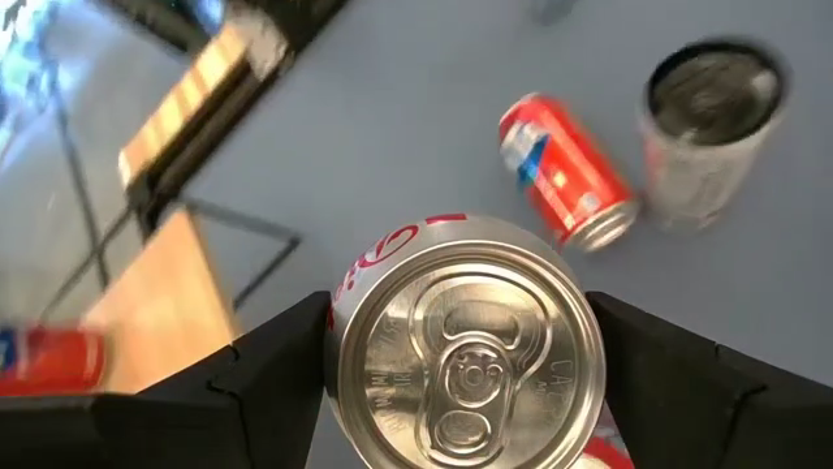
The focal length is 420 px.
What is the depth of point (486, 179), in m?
0.407
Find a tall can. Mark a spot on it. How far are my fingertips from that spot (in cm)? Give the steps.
Where the fingertips would meet: pixel (459, 312), depth ≈ 11.0 cm
Tall can: pixel (704, 128), depth ≈ 18.6 cm
Forward = object depth − fingertip depth = 18.6 − 11.0 = 7.6 cm
Right of the fingertips ≈ 11.7 cm
Down from the fingertips ≈ -6.8 cm
Total distance = √(forward² + right² + down²) = √(7.6² + 11.7² + (-6.8)²) = 15.5 cm
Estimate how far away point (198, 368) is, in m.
0.067
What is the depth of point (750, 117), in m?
0.178
